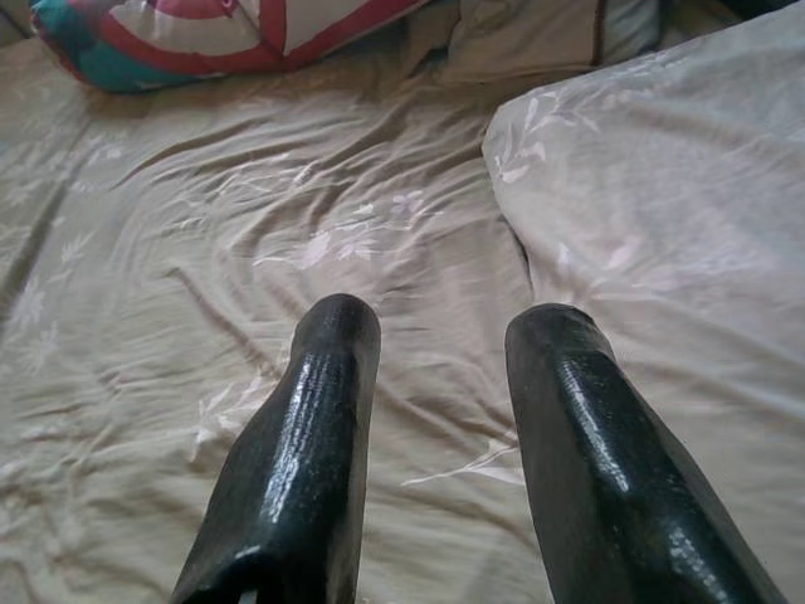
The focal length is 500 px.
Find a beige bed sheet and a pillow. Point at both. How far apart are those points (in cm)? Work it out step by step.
Beige bed sheet: at (177, 223), depth ≈ 71.1 cm
Pillow: at (505, 38), depth ≈ 70.6 cm
Gap across the image ≈ 53.2 cm
Depth gap = 71.1 - 70.6 = 0.5 cm
Straight-line distance = √(gap across the image² + depth gap²) = √(53.2² + 0.5²) = 53.2 cm
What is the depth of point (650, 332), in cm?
34.1
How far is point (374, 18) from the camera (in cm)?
72.1
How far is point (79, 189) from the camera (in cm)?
81.2
